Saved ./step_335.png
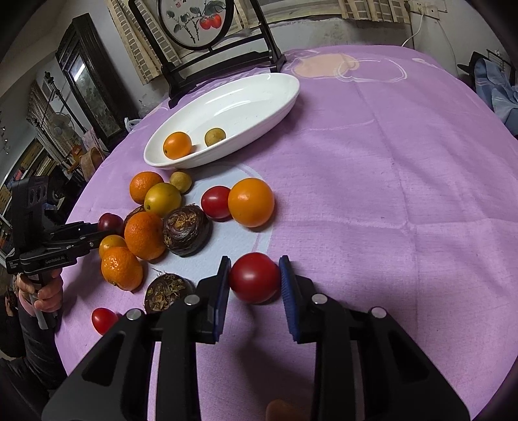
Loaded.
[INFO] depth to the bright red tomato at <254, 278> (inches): 4.2
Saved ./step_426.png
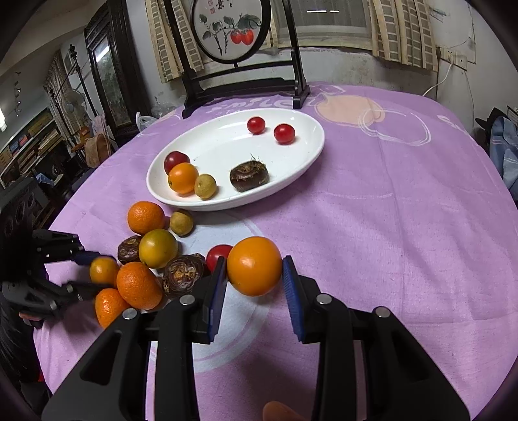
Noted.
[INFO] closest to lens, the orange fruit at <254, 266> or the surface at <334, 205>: orange fruit at <254, 266>
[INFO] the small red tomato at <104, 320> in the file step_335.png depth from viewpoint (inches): 4.7
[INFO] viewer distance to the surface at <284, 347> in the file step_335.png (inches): 3.7
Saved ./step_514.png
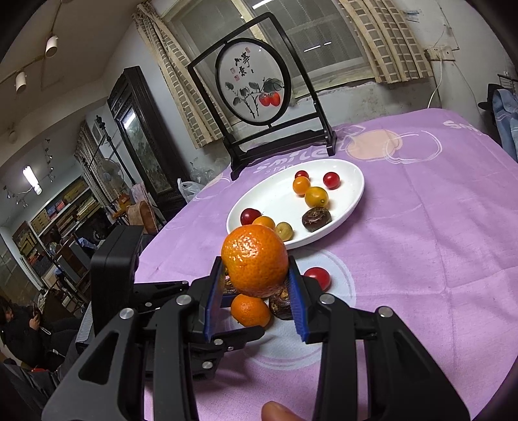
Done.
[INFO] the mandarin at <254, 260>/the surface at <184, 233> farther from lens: surface at <184, 233>
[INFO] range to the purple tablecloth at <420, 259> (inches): 6.2
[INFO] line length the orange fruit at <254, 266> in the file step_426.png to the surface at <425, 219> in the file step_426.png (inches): 6.9
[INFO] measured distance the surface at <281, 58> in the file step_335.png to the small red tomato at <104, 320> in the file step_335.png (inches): 24.7
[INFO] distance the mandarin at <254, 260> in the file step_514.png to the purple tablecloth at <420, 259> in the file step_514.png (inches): 7.4
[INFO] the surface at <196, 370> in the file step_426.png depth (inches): 4.3
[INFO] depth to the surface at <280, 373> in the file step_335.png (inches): 3.3
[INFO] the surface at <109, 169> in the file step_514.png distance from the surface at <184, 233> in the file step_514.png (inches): 85.0
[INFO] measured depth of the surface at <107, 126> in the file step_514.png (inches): 69.2
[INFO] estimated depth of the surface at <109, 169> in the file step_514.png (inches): 73.3
